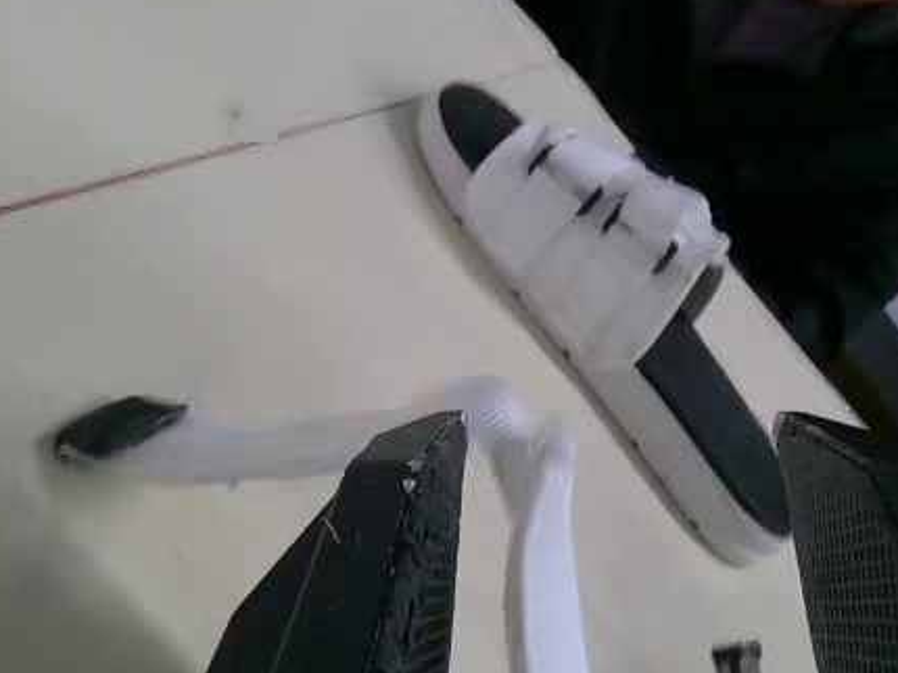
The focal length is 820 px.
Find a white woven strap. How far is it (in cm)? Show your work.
Position in the image: (602, 241)
Endpoints: (494, 150), (675, 308)
Size in the image = sqrt((675 - 494)^2 + (308 - 150)^2) = 240 px
True size: about 10.8 cm
Distance from the camera = focal length * true size / size in the image = 820 * 10.8 / 240 = 36.9 cm
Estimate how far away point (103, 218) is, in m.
0.233
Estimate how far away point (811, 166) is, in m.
0.813
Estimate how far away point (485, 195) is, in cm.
36.9
